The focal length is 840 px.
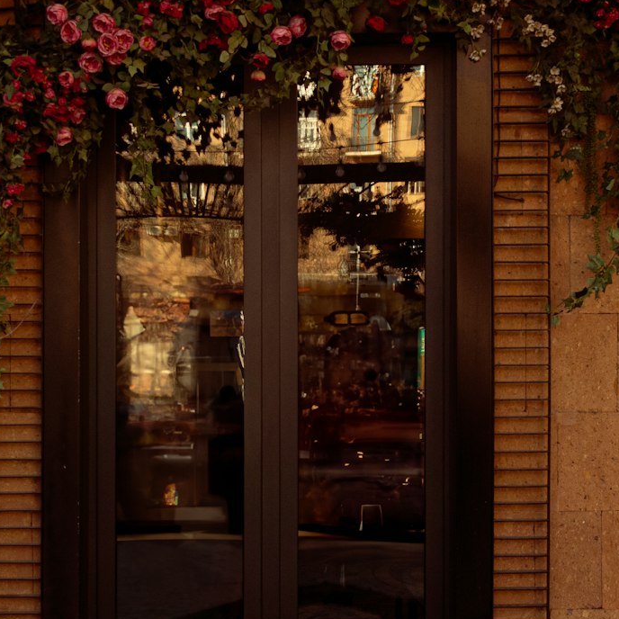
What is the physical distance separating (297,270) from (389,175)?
23.8 inches

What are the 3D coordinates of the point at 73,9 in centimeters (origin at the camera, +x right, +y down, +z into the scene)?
(-96, -121, 336)

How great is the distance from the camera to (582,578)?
12.1 feet

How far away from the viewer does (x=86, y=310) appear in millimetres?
3750

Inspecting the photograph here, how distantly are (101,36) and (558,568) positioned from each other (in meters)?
2.94

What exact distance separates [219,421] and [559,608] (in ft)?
5.60

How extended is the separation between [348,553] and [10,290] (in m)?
1.92

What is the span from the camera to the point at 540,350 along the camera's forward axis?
364 cm

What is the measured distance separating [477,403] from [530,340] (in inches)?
14.2

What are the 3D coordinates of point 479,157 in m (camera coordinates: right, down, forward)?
(0.73, -0.65, 3.61)

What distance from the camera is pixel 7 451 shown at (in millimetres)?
3603

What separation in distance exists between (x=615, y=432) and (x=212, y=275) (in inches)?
75.6

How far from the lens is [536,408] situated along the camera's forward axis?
3.64 metres

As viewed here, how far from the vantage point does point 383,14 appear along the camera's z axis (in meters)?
3.55

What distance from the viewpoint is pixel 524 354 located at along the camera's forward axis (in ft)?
12.0

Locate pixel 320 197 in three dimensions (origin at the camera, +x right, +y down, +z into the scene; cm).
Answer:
(5, -51, 383)

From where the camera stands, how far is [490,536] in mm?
3611

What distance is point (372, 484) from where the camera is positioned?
12.7 feet
